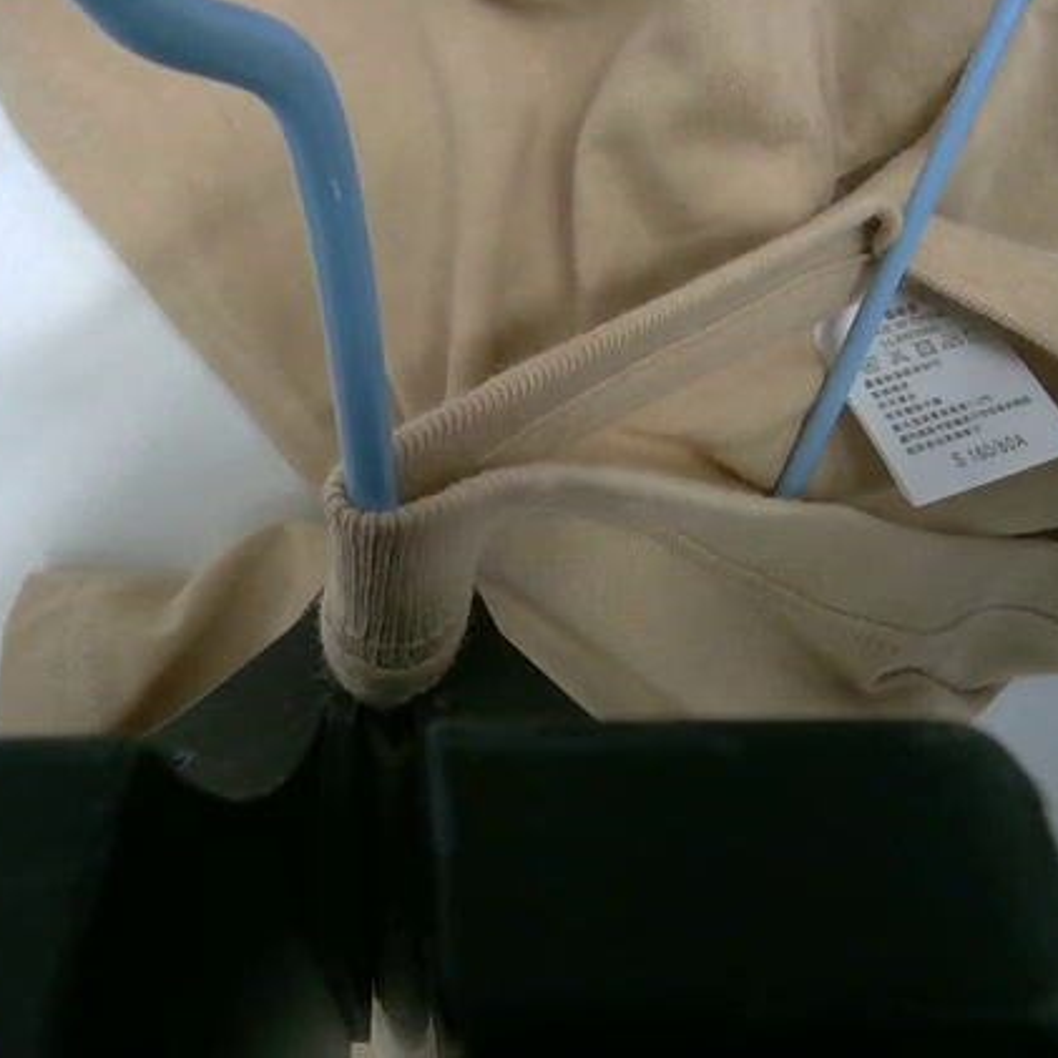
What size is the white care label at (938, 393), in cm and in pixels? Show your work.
Real span ≈ 2.9 cm
Endpoints: (884, 321), (1003, 479)
Span in pixels = sqrt((1003 - 884)^2 + (479 - 321)^2) = 198 px
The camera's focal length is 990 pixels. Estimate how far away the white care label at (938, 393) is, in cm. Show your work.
Distance from the camera = focal length * real span / span in pixels = 990 * 2.9 / 198 = 14.5 cm
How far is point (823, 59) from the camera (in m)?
0.157
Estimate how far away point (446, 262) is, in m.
0.178
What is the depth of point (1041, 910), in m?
0.030
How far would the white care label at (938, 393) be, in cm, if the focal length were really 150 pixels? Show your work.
Distance from the camera = focal length * real span / span in pixels = 150 * 2.9 / 198 = 2.2 cm
